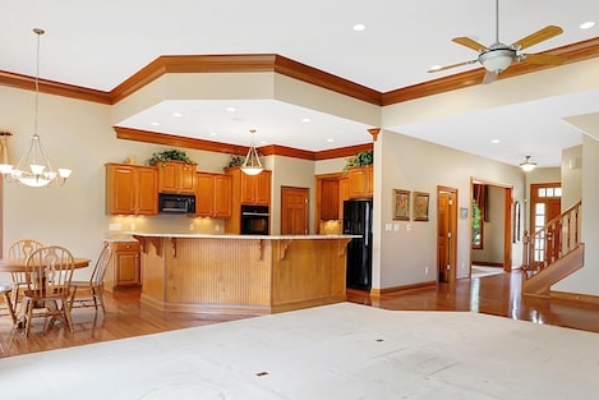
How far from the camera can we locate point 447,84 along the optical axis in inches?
241

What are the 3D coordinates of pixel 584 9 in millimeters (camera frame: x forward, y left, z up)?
(4087, -2777, 1850)

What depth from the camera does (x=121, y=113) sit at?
688 cm

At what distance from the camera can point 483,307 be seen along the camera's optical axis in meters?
6.05

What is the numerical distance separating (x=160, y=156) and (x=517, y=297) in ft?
22.5

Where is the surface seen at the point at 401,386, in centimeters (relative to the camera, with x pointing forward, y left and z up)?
(279, -70, -127)

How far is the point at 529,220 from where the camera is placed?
11.4 meters

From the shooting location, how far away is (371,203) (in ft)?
24.0

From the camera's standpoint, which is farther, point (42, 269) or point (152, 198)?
point (152, 198)

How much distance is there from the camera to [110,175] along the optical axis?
23.6 ft

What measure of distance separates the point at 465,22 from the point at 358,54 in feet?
4.38

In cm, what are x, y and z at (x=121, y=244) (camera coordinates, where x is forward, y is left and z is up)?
(726, 310, -79)

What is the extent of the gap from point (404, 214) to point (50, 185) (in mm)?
5967

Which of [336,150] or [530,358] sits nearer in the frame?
[530,358]

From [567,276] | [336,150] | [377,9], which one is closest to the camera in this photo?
[377,9]

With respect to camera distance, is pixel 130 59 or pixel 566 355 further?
pixel 130 59

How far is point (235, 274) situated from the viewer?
5515mm

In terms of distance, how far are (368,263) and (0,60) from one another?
6.26 m

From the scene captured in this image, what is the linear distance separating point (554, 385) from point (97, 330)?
13.9ft

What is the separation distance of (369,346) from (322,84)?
3.76m

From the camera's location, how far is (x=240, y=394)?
2.64 m

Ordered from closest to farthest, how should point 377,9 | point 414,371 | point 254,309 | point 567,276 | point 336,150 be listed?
point 414,371
point 377,9
point 254,309
point 567,276
point 336,150

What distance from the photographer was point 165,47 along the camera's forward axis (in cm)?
520
